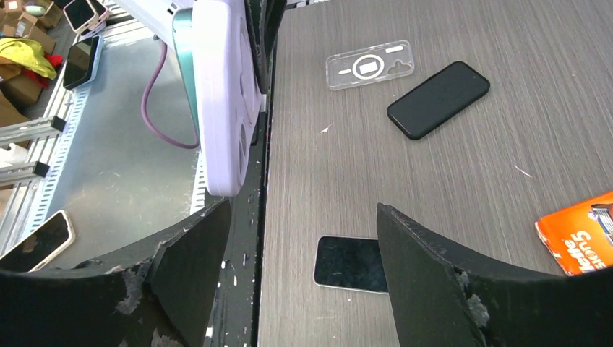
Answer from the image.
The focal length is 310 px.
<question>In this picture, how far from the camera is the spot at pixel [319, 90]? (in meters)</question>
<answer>Approximately 0.570 meters.</answer>
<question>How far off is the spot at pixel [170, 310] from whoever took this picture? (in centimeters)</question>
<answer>Approximately 8.9 centimeters.</answer>
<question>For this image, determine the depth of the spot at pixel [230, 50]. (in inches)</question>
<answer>Approximately 4.1 inches.</answer>
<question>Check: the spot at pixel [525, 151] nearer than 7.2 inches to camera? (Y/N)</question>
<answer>N.</answer>
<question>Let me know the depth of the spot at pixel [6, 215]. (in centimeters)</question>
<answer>Approximately 65.1 centimeters.</answer>
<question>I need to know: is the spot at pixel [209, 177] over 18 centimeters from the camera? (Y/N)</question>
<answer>N.</answer>
